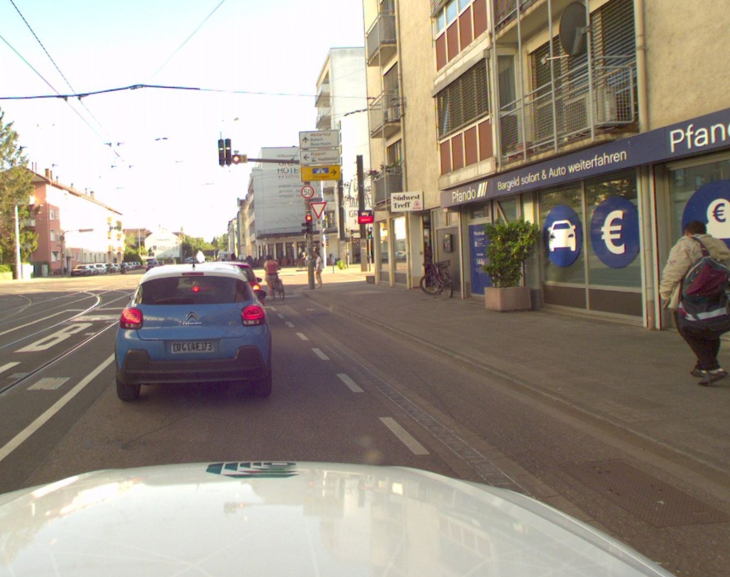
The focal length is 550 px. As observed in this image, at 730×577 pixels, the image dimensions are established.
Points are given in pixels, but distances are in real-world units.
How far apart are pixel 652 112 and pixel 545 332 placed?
142 inches

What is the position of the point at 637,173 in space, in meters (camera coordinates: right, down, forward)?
(4.00, -1.77, 9.41)

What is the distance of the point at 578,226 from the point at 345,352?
5.20 metres

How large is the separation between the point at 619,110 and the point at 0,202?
193 feet

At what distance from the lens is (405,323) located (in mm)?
11080

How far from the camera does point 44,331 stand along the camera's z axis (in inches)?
443

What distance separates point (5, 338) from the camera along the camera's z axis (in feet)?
32.7

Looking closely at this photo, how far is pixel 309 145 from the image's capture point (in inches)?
906

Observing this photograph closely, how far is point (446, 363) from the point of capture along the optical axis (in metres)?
7.92

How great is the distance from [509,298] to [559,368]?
5.27 metres

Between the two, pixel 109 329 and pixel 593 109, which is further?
pixel 109 329

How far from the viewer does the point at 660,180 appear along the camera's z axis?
9.22 metres

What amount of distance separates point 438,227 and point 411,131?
3759 millimetres

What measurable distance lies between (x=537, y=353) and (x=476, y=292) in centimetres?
760

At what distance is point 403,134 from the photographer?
63.6 ft

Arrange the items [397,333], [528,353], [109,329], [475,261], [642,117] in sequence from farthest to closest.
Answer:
[475,261], [109,329], [397,333], [642,117], [528,353]

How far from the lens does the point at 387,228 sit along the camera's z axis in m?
21.9

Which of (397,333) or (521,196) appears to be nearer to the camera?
(397,333)

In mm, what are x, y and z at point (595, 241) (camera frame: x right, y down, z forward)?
(3904, -850, 10796)

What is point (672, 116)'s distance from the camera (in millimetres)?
8873

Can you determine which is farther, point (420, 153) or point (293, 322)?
point (420, 153)

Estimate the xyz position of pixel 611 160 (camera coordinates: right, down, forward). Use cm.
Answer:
(365, -200, 944)

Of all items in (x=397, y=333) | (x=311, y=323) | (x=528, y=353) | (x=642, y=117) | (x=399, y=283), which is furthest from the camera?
(x=399, y=283)
